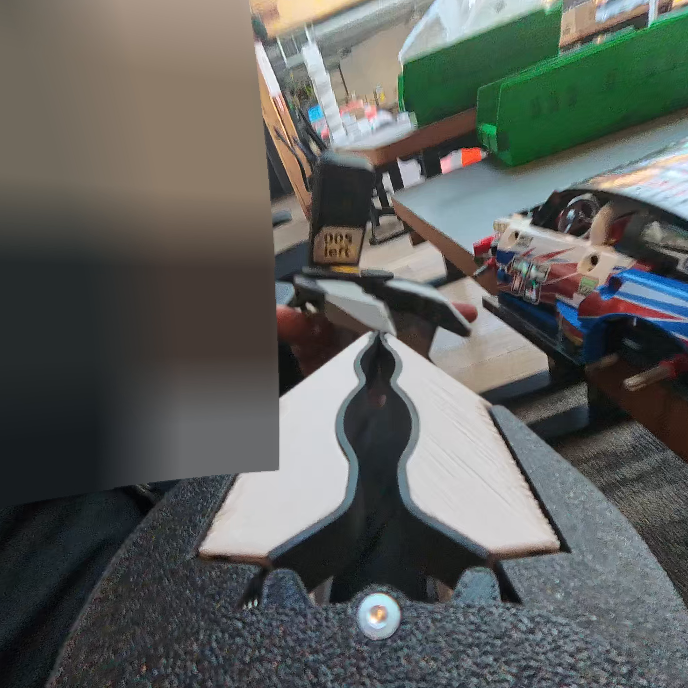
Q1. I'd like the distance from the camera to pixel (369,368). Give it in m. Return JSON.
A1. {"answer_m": 0.121}

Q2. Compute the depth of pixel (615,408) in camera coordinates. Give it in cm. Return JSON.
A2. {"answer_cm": 88.4}

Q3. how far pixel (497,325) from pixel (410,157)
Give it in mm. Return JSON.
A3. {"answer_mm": 930}

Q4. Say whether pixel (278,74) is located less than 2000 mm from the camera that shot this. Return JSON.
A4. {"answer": false}

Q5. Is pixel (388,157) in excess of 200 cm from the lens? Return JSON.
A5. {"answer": false}

